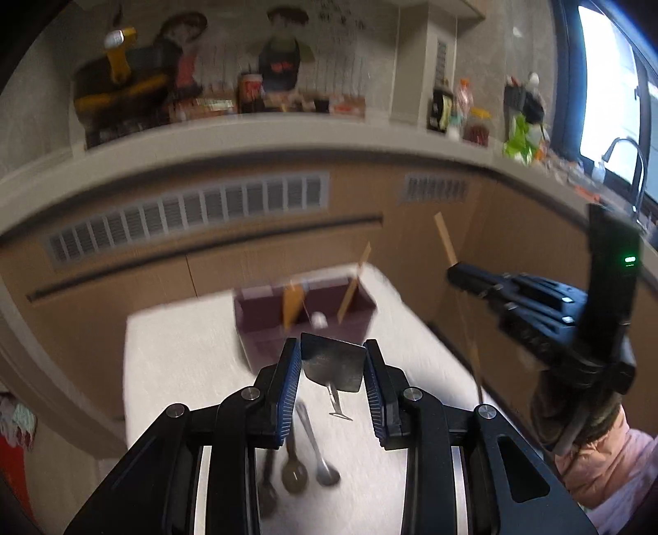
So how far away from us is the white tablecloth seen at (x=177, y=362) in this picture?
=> 341 mm, roughly.
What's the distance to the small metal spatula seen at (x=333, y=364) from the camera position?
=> Close to 124 mm.
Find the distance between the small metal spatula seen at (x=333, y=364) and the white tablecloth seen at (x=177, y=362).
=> My estimate is 344 mm.
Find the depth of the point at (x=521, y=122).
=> 641 mm.
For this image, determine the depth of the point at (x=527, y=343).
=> The point at (x=527, y=343) sits about 112 mm away.
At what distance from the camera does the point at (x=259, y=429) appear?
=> The depth is 63 mm.
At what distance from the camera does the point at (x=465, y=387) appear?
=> The depth is 351 mm.
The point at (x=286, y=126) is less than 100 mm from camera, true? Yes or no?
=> No
